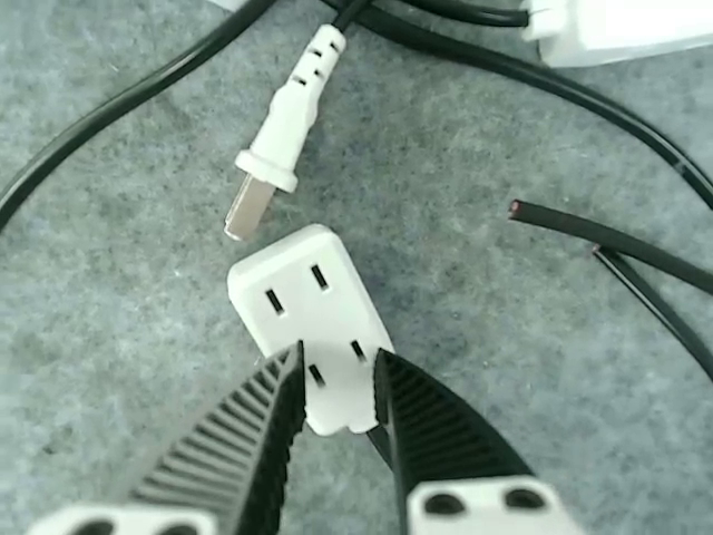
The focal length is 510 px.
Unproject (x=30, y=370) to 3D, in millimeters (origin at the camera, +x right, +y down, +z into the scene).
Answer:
(-74, 25, 119)

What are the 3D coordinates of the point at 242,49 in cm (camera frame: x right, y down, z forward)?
(-2.2, -4.5, 10.7)

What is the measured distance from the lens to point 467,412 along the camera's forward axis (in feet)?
0.28

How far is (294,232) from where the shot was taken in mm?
114

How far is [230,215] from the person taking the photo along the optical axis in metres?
0.10

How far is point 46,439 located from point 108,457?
1.5 cm

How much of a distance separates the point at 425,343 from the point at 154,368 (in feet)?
0.21

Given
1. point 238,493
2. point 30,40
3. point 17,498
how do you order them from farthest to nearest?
point 17,498
point 30,40
point 238,493

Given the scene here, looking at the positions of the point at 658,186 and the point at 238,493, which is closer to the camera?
the point at 238,493

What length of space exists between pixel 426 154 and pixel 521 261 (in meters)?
0.04

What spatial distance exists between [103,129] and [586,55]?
101mm

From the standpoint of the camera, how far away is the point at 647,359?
131 millimetres

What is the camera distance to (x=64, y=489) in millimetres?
127

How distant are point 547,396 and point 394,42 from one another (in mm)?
94

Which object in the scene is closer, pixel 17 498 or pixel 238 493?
pixel 238 493

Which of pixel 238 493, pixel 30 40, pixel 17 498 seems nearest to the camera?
pixel 238 493

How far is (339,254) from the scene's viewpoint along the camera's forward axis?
0.347 ft

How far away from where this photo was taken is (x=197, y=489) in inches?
2.89

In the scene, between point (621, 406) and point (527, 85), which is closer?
point (527, 85)

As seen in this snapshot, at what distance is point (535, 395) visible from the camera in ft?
0.43

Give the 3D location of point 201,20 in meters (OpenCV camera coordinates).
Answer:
(-0.030, -0.050, 0.105)

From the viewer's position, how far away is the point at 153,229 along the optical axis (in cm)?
11.3

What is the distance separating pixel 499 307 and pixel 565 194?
0.03 metres
